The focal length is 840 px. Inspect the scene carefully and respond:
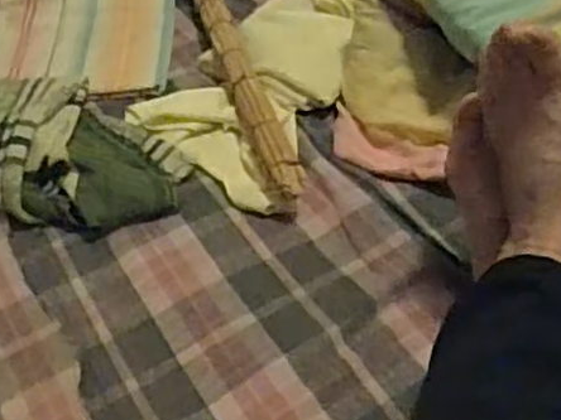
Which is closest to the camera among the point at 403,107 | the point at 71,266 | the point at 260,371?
the point at 260,371

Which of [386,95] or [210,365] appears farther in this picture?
[386,95]

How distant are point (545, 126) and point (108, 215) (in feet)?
1.286

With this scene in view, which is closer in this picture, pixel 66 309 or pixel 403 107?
pixel 66 309

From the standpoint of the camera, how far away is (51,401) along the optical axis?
2.142ft

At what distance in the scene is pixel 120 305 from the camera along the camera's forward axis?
2.348 feet

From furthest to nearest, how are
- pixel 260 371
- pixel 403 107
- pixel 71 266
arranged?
pixel 403 107, pixel 71 266, pixel 260 371

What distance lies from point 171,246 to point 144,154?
0.374 ft

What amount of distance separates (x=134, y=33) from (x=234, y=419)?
0.527 m

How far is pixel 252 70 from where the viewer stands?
912mm

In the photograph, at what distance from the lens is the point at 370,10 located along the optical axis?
86.0 centimetres

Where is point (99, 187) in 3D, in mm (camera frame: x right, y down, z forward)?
(-168, -21, 771)

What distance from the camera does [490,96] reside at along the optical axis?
61.9 centimetres

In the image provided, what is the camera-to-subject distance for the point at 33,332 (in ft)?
2.306

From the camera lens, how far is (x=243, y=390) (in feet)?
2.125

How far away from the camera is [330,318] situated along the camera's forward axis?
68.9 cm

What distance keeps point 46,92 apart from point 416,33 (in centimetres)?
38.2

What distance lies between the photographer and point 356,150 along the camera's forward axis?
832 mm

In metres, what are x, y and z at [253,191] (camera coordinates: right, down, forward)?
(-0.026, -0.018, 0.797)

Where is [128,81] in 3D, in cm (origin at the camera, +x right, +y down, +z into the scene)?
(-17.1, -14.4, 93.7)

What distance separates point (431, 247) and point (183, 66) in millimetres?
377

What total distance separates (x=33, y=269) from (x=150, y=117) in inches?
8.31

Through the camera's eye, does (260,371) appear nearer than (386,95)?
Yes
